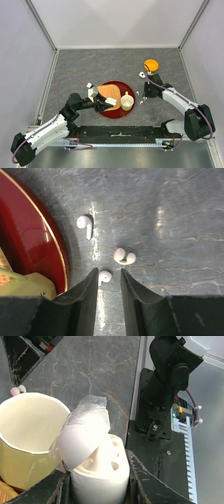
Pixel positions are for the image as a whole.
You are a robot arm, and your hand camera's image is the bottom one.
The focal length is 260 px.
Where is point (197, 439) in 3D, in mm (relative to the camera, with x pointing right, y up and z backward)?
(167, -39, -509)

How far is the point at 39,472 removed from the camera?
0.274 meters

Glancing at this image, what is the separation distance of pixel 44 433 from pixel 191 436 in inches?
12.18

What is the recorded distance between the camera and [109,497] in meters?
0.099

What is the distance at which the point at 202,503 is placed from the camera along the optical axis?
1.347ft

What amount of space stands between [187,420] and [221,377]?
25.3 cm

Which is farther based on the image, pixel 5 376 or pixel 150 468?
pixel 5 376

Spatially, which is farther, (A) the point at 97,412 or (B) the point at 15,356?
(B) the point at 15,356

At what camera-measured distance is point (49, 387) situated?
47.4cm

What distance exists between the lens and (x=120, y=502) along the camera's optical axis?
10.4 cm

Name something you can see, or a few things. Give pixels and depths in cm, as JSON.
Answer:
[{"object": "open white charging case", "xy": [97, 463], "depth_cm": 10.0}, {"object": "cream cup", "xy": [24, 438], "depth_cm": 31.0}]

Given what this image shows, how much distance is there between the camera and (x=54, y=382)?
0.488 metres

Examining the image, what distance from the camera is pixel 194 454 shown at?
478mm

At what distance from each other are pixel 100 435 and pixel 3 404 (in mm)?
197

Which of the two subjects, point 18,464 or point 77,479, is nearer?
point 77,479

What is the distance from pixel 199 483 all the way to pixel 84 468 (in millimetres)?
381

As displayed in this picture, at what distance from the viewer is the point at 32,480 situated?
0.285m

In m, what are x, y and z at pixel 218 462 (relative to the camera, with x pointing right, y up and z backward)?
(0.199, -0.080, -0.485)
